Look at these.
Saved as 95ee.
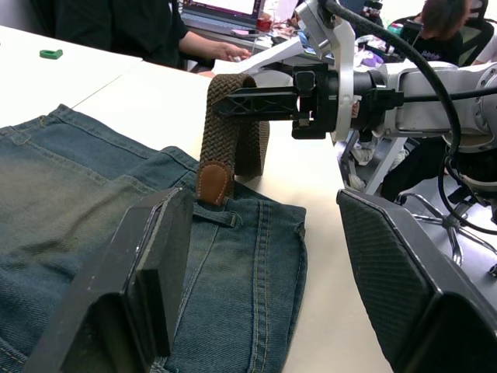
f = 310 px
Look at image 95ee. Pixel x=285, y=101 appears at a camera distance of 25.8 centimetres.
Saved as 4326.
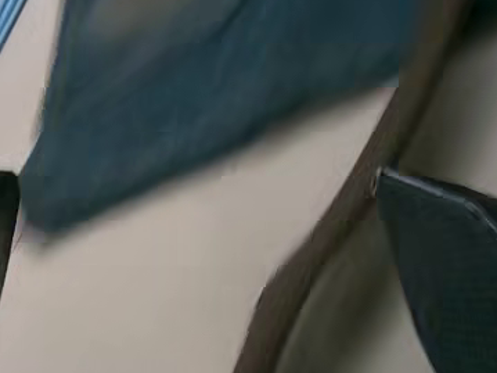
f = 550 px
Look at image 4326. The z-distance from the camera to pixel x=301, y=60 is 17.8 centimetres.
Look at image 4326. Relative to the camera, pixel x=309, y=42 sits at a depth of 17.8 centimetres.
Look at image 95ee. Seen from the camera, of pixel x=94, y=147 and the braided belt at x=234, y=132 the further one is pixel x=94, y=147.
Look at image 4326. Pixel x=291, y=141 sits 17.2 centimetres from the camera.
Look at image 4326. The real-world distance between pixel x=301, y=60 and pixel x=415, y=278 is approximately 10.2 centimetres.
